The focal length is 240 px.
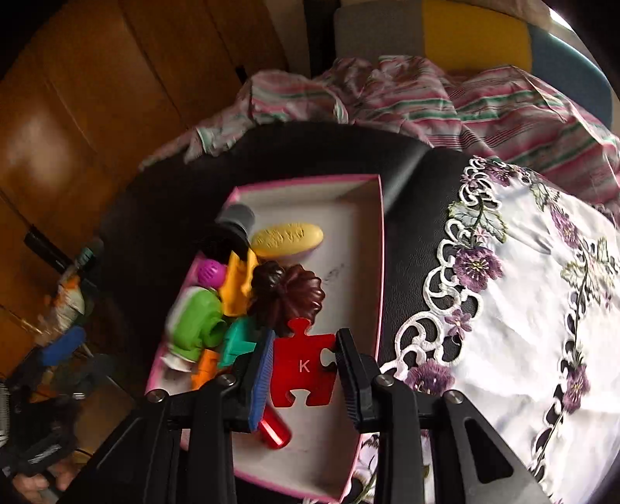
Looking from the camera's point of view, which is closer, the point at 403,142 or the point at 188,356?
the point at 188,356

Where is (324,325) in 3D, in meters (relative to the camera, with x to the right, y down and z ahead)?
(0.017, 0.046, 0.197)

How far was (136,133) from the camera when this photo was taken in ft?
2.146

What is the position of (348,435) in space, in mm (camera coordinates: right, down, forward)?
(32, 120, 142)

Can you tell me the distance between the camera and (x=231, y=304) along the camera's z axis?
0.670 ft

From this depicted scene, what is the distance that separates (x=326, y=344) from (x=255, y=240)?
0.151m

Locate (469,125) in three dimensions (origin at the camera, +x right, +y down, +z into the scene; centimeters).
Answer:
(37.1, -32.7, 36.2)

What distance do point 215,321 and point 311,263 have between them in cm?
10.6

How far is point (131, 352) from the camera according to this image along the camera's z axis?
243 millimetres

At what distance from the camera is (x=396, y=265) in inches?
8.36

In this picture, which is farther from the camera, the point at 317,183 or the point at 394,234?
the point at 317,183

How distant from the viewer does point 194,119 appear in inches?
32.84

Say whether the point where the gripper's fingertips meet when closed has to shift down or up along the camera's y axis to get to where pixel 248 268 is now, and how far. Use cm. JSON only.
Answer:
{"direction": "up", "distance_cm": 3.9}

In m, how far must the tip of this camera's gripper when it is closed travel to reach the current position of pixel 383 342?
0.081

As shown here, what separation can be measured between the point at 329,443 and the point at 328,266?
15.7cm

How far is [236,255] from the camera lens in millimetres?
231

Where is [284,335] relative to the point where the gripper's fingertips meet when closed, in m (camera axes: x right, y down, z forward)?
(-0.016, 0.010, 0.037)

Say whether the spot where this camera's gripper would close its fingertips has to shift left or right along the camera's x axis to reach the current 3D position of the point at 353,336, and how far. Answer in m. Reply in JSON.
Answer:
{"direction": "right", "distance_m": 0.039}

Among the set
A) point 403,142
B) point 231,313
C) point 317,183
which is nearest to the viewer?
point 231,313

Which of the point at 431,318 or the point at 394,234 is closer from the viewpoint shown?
the point at 431,318

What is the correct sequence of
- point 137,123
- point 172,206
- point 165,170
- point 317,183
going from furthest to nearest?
point 137,123 → point 165,170 → point 172,206 → point 317,183

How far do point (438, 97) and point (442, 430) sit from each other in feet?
2.008

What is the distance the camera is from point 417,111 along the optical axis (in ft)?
1.303

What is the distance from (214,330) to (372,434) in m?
0.154

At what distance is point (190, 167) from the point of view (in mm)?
488

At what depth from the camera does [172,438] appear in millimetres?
56

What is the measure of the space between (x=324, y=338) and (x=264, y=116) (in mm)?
570
